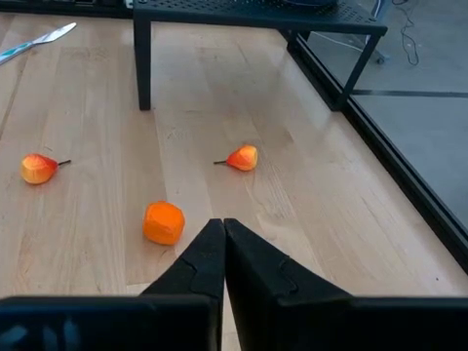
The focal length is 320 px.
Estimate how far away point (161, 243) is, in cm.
29.7
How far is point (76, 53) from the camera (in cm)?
52.6
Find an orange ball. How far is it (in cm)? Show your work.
Location: (164, 218)
Edge pixels: (157, 243), (169, 204)
Apparent span = sqrt((169 - 157)**2 + (243 - 204)**2) = 41 px
Physical span ~ 3.8 cm
Depth = focal length * physical span / apparent span = 320 * 3.8 / 41 = 29.7 cm
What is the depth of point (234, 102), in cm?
48.6
